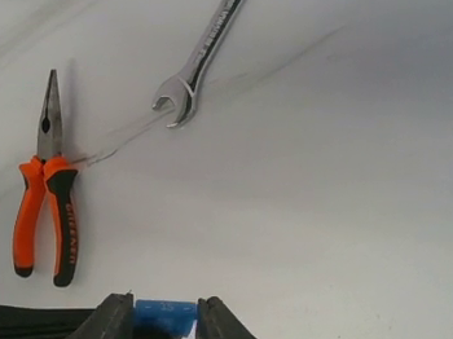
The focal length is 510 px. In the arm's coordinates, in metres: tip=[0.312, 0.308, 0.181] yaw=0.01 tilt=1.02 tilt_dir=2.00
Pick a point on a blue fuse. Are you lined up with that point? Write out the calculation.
Blue fuse: pixel (167, 316)
Spot straight below the gripper: (328, 281)
Gap right in the picture ≈ 0.004 m
Gap up in the picture ≈ -0.003 m
Picture right, in the arm's axes = (cos(yaw), sin(yaw)) = (cos(0.01), sin(0.01)) = (1.000, 0.010)
Picture up, in the arm's axes = (-sin(yaw), cos(yaw)) = (-0.010, 1.000)
Move = gap right · picture right + gap up · picture up = 0.004 · (1.000, 0.010) + (-0.003) · (-0.010, 1.000) = (0.004, -0.003) m
New position = tip + move = (0.312, 0.308) + (0.004, -0.003) = (0.316, 0.305) m
Length of the move = √(0.004² + (-0.003)²) = 0.005 m
Lined up (within 0.02 m)? 0.005 < 0.02, so yes
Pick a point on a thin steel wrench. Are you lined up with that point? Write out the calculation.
Thin steel wrench: pixel (183, 87)
Spot straight below the gripper: (328, 281)
Gap right in the picture ≈ -0.091 m
Gap up in the picture ≈ 0.124 m
Picture right, in the arm's axes = (cos(yaw), sin(yaw)) = (cos(0.01), sin(0.01)) = (1.000, 0.010)
Picture up, in the arm's axes = (-sin(yaw), cos(yaw)) = (-0.010, 1.000)
Move = gap right · picture right + gap up · picture up = -0.091 · (1.000, 0.010) + 0.124 · (-0.010, 1.000) = (-0.092, 0.123) m
New position = tip + move = (0.312, 0.308) + (-0.092, 0.123) = (0.220, 0.431) m
Length of the move = √((-0.092)² + 0.123²) = 0.154 m
Lined up (within 0.02 m)? 0.154 ≥ 0.02, so no
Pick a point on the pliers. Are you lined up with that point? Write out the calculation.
Pliers: pixel (49, 174)
Spot straight below the gripper: (328, 281)
Gap right in the picture ≈ -0.195 m
Gap up in the picture ≈ 0.074 m
Picture right, in the arm's axes = (cos(yaw), sin(yaw)) = (cos(0.01), sin(0.01)) = (1.000, 0.010)
Picture up, in the arm's axes = (-sin(yaw), cos(yaw)) = (-0.010, 1.000)
Move = gap right · picture right + gap up · picture up = -0.195 · (1.000, 0.010) + 0.074 · (-0.010, 1.000) = (-0.196, 0.072) m
New position = tip + move = (0.312, 0.308) + (-0.196, 0.072) = (0.116, 0.380) m
Length of the move = √((-0.196)² + 0.072²) = 0.209 m
Lined up (within 0.02 m)? 0.209 ≥ 0.02, so no
